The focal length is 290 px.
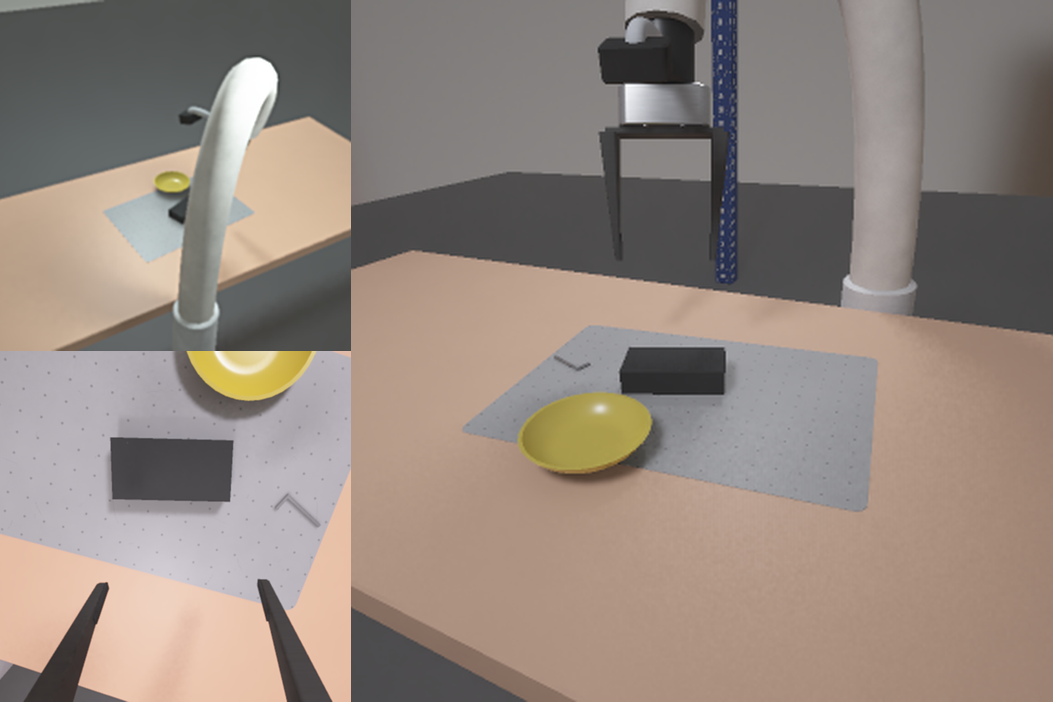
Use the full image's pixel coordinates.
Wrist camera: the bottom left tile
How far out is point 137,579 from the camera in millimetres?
274

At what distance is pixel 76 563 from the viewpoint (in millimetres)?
273

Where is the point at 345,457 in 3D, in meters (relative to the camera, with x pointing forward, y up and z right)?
(0.241, 0.059, 0.146)

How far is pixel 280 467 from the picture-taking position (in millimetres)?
245

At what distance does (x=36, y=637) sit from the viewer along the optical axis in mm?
291

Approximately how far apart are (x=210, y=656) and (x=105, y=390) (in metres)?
0.263

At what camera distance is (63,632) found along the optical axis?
0.289 m

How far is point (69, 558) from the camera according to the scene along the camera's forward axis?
0.272 meters

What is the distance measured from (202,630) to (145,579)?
0.249ft

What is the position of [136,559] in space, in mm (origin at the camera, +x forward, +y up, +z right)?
(269, -31, -36)

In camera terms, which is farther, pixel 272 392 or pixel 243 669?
pixel 243 669

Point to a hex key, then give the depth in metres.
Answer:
(298,507), 0.249 metres

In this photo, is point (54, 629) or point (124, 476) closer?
point (124, 476)

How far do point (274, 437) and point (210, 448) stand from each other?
62 millimetres

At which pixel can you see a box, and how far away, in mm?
(171, 469), 225 mm

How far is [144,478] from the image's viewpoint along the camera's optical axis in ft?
0.746

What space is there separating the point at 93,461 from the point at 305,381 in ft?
0.615

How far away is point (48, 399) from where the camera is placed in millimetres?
242
